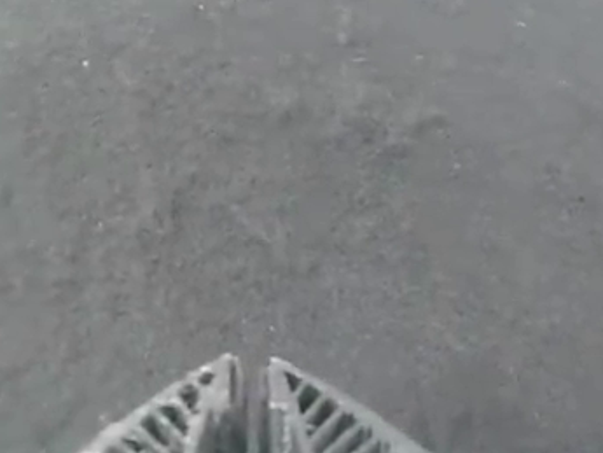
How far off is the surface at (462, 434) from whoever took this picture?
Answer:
191 mm
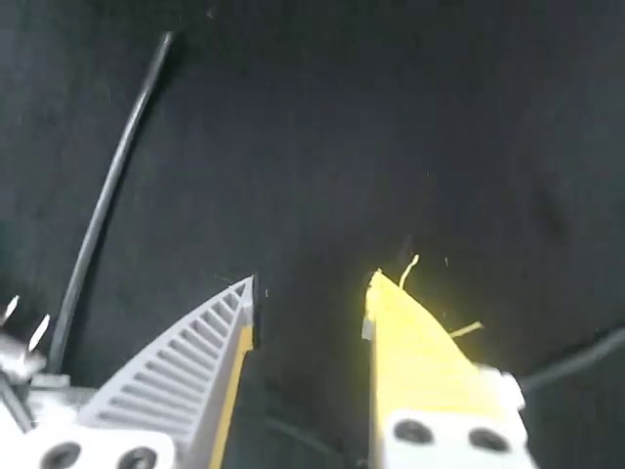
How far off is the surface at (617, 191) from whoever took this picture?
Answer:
203 mm
